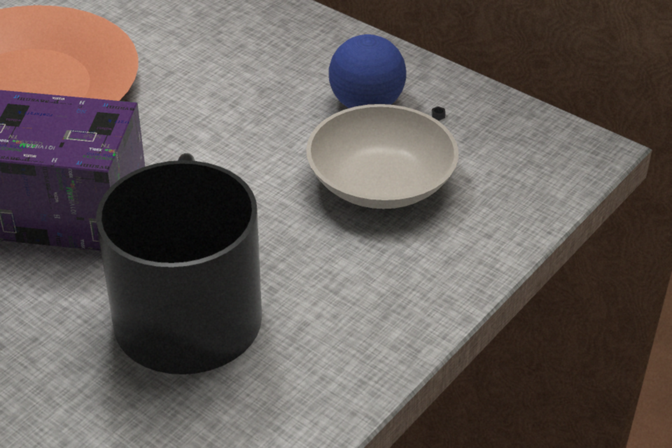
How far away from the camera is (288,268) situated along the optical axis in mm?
817

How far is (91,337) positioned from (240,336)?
0.308ft

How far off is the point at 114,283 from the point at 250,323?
85 millimetres

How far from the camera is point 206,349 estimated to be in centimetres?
74.0

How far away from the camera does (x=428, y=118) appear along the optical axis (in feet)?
2.918

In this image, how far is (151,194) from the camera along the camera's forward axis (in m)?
0.766

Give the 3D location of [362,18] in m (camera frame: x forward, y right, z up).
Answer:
(1.120, 0.024, 0.181)

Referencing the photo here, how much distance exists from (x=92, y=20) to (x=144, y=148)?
0.481ft

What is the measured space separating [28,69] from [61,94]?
43 mm

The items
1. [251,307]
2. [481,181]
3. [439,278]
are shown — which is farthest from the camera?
[481,181]

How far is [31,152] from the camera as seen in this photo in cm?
79.3

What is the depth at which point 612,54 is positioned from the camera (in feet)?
3.177

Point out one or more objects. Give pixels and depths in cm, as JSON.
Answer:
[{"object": "bowl", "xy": [382, 155], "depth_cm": 89.6}, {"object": "ball", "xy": [367, 71], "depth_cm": 89.9}]

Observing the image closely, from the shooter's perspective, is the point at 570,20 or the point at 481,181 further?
the point at 570,20

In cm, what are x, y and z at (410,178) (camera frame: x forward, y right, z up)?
(87.9, 5.1, 3.2)

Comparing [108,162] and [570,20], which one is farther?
[570,20]

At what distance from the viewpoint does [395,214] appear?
85.7 centimetres

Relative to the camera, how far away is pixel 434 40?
1.079 m
